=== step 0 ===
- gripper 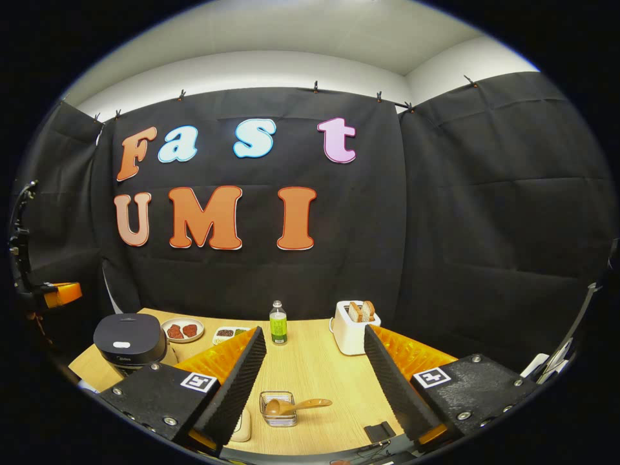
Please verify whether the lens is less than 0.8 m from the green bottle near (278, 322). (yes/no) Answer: Yes.
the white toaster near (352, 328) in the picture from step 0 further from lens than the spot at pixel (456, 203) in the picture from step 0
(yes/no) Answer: No.
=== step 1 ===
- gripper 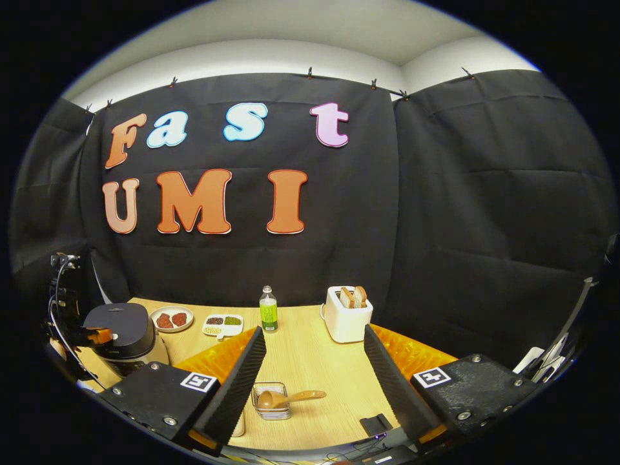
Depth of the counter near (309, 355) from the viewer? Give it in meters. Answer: Approximately 0.505 m.
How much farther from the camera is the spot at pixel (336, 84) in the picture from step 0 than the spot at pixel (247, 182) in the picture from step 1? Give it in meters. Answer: 0.120 m.
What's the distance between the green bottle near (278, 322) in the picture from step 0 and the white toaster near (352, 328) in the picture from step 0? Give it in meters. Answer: Approximately 0.246 m.
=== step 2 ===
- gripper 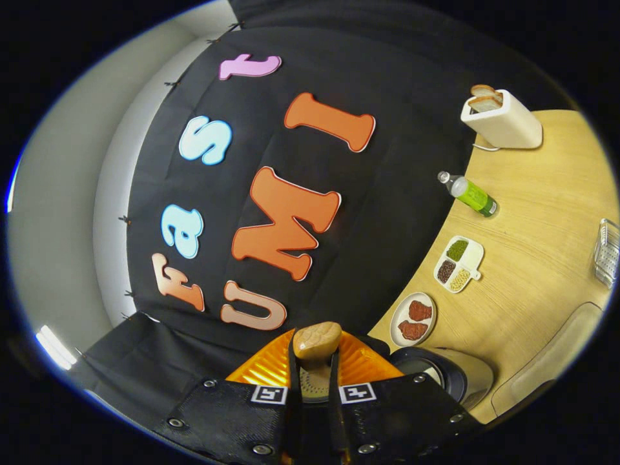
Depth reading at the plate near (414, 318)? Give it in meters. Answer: Approximately 0.513 m.
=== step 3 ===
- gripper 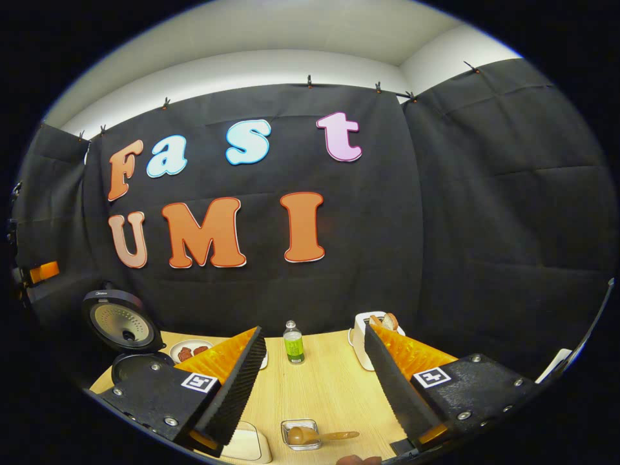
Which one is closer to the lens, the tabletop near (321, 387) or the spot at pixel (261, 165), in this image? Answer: The tabletop near (321, 387).
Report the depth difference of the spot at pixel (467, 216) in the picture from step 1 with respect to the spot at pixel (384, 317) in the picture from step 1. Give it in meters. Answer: Approximately -0.328 m.
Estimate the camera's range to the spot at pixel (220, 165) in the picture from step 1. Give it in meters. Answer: Approximately 0.737 m.
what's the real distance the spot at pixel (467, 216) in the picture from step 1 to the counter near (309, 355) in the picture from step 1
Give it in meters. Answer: Approximately 0.768 m.
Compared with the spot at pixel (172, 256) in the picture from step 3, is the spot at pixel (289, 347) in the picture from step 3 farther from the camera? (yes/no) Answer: No.
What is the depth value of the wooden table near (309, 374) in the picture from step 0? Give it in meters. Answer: Approximately 0.455 m.
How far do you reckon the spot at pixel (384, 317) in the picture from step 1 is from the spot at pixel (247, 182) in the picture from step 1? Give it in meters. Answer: Approximately 0.974 m.
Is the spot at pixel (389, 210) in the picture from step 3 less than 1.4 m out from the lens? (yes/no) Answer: Yes.
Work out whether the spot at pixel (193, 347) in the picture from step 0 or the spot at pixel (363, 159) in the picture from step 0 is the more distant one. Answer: The spot at pixel (363, 159) in the picture from step 0.
